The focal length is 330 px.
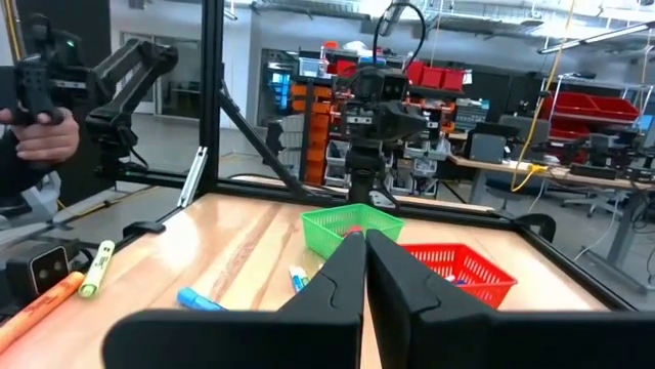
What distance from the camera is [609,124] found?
11.455 feet

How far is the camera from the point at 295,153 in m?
2.671

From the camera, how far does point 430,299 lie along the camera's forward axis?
0.061m

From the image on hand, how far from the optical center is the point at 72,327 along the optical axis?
0.328 meters

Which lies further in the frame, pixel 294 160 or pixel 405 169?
pixel 294 160

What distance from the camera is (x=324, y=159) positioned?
2.510m

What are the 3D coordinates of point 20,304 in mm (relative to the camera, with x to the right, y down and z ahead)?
(-324, 126, 346)

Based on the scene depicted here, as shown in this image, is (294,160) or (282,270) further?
(294,160)

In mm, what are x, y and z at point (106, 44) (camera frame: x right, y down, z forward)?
(-1804, -1142, 2658)

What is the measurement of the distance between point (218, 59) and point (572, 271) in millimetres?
789

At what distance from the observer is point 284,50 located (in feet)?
14.771

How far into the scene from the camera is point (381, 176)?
2.456 feet

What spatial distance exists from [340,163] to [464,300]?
2317 mm

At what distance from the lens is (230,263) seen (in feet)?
1.593

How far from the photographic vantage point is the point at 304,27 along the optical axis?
4.430 m

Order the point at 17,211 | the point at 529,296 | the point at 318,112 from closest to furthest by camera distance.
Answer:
the point at 529,296, the point at 17,211, the point at 318,112

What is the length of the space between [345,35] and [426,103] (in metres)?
2.769

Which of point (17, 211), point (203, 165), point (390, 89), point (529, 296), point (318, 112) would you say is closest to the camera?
point (529, 296)

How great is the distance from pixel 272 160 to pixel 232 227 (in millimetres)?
210

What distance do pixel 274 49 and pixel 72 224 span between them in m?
3.257

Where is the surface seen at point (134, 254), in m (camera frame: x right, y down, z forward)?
(-0.282, 0.100, 0.476)

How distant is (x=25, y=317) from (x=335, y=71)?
8.003 feet

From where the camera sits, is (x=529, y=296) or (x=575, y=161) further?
(x=575, y=161)
